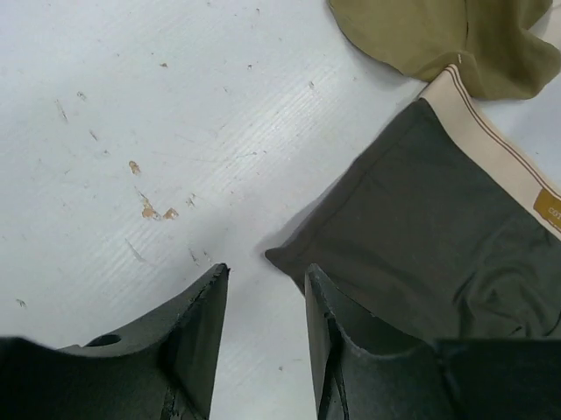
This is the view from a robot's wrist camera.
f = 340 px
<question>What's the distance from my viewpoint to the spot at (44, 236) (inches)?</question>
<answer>8.2</answer>
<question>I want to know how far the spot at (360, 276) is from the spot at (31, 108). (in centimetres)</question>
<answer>24.3</answer>
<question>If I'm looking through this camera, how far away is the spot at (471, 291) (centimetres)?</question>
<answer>26.6</answer>
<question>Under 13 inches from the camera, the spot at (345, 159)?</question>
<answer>Yes</answer>
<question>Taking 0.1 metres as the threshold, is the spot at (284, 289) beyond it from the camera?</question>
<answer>Yes</answer>
